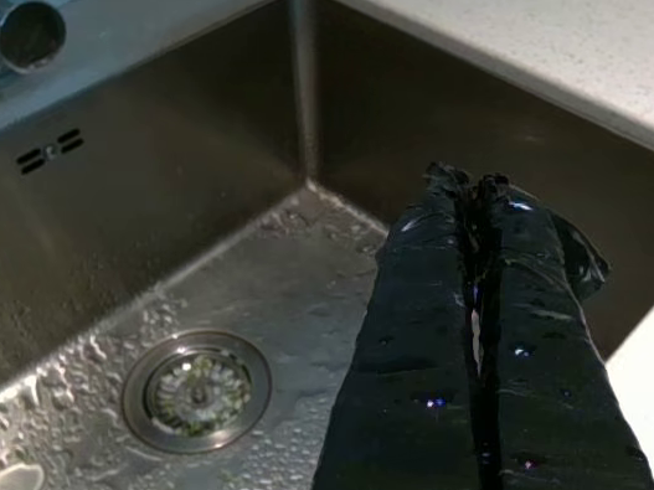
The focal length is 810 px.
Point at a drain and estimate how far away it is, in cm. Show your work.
Pixel: (195, 395)
Edges: (123, 392), (268, 392)
Apparent size = 268 - 123 = 145 px
Real size ≈ 11.3 cm
Distance from the camera = focal length × real size / apparent size = 810 × 11.3 / 145 = 63.1 cm
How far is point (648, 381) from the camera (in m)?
0.38
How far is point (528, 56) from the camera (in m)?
0.58
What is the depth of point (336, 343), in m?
0.66
